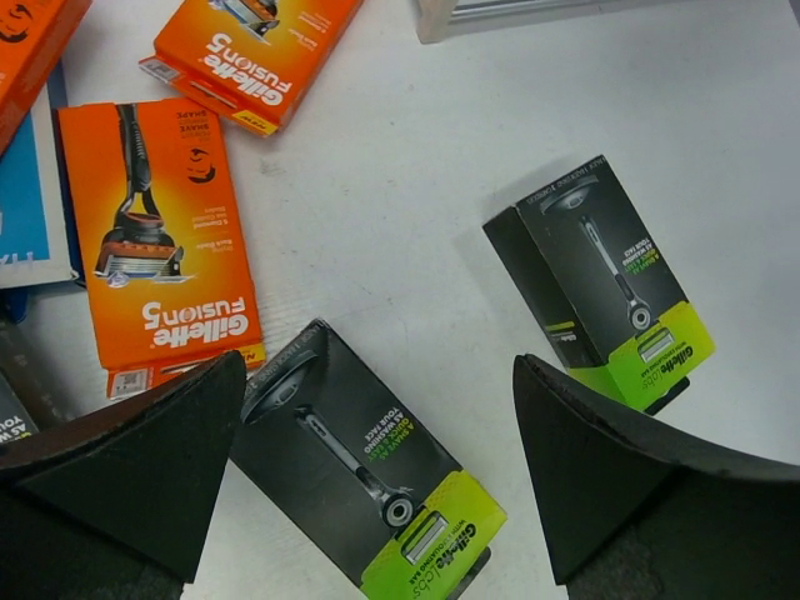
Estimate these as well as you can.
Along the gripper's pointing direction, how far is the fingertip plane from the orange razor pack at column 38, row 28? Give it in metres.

About 0.226 metres

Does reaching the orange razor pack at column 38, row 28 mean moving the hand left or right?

Left

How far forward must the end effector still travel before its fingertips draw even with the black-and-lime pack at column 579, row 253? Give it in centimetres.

About 18.2 centimetres

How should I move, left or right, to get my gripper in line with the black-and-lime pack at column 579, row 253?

Right

